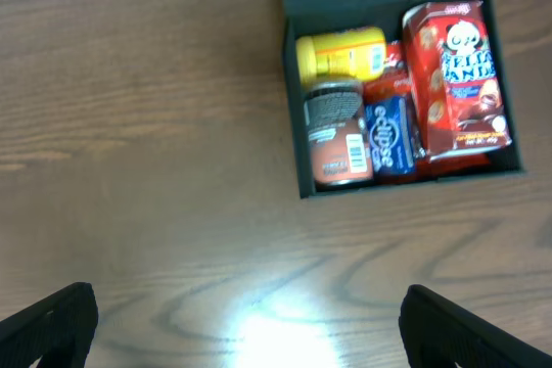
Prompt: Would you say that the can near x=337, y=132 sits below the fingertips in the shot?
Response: No.

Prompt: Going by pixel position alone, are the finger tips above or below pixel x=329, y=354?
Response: Above.

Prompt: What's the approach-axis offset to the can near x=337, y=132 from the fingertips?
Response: 24.2 centimetres.

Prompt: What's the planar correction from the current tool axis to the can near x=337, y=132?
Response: 9.0 centimetres to the right / 2.5 centimetres down.

